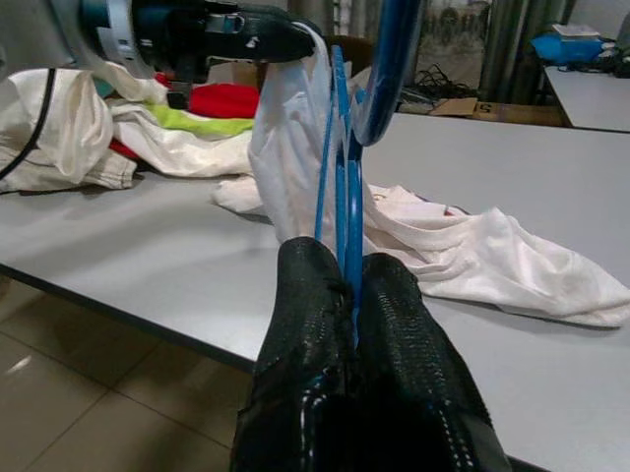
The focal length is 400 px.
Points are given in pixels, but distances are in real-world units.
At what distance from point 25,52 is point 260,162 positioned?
165 millimetres

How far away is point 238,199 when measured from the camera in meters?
0.492

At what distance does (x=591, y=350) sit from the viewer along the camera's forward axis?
27.9cm

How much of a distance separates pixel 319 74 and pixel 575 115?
31.81 inches

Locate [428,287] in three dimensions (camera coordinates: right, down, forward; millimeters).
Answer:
(91, 43, 315)

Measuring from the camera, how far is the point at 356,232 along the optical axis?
86mm

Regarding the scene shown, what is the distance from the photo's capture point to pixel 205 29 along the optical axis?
0.247m

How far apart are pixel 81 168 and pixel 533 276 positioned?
52.5 cm

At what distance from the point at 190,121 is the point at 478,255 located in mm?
491

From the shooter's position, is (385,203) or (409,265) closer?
(409,265)

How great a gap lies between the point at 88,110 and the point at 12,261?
0.728ft

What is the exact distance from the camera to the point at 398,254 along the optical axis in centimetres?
34.7

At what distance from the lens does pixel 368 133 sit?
0.244 feet

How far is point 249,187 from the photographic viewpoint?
0.514 meters

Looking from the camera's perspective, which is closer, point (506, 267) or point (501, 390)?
point (501, 390)

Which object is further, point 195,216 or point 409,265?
point 195,216

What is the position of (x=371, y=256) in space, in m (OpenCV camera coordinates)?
(0.013, 0.005, 0.092)

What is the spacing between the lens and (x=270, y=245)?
0.410 metres

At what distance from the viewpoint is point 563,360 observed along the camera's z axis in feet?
0.892

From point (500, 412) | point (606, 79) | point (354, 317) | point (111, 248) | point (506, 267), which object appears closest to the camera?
point (354, 317)

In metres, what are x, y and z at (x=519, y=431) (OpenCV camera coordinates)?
(0.121, 0.117, 0.232)

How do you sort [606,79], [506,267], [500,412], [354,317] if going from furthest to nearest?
[606,79]
[506,267]
[500,412]
[354,317]

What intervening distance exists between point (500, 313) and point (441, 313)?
4.6 cm
